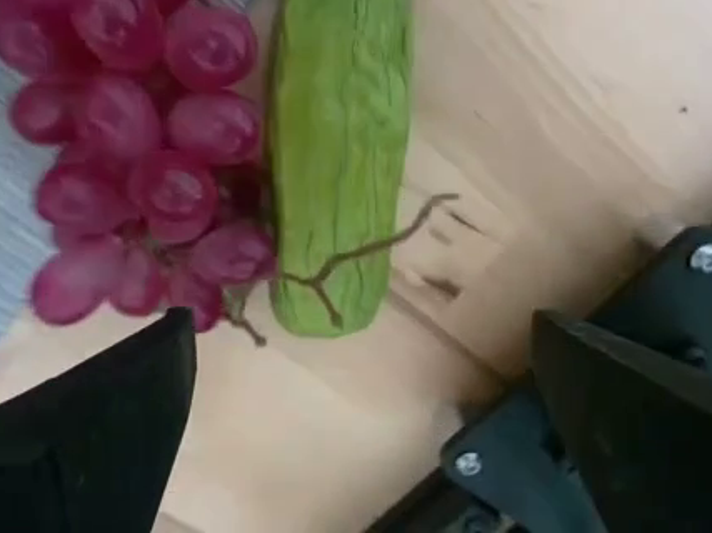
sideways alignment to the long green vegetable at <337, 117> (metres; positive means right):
-0.007
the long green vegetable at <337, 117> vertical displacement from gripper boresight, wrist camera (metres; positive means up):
0.036
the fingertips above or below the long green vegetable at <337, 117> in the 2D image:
below
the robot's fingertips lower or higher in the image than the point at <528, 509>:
higher
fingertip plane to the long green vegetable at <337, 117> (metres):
0.041
